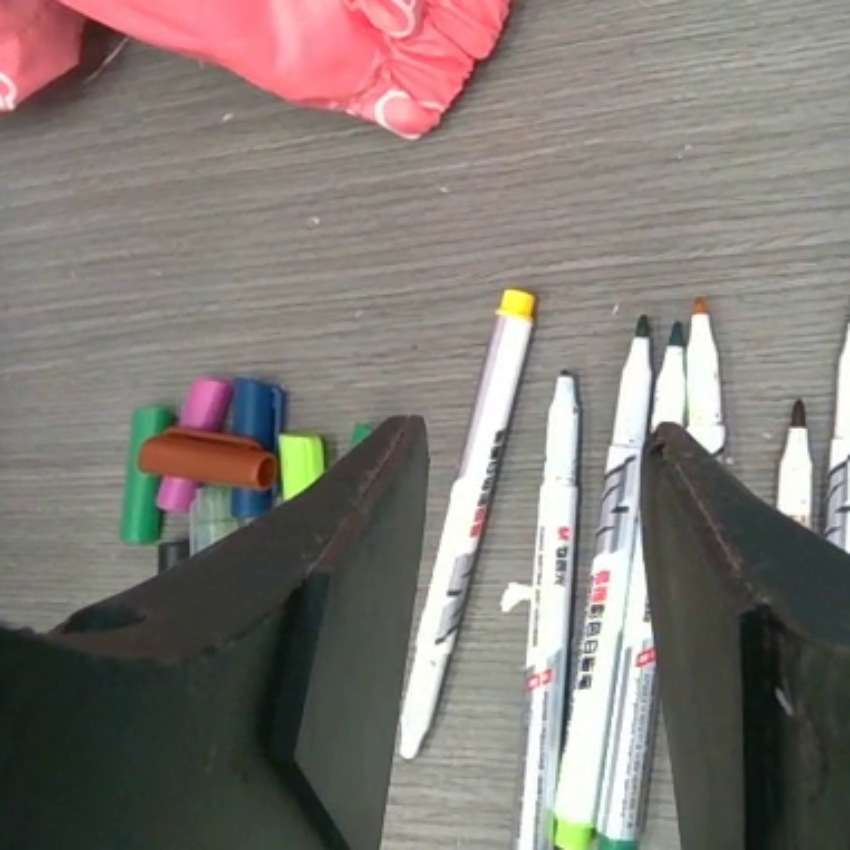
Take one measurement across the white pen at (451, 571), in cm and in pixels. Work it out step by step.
Physical span ≈ 12.9 cm
Endpoints: (405, 758), (521, 290)
Apparent span = √((521 − 405)² + (758 − 290)²) = 482 px
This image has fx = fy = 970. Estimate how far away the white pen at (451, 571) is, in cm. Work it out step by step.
Depth = focal length × physical span / apparent span = 970 × 12.9 / 482 = 26.0 cm
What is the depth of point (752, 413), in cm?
24.8
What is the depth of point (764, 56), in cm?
26.5
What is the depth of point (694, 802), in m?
0.093
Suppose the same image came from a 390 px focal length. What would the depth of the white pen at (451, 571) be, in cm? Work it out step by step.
Depth = focal length × physical span / apparent span = 390 × 12.9 / 482 = 10.4 cm
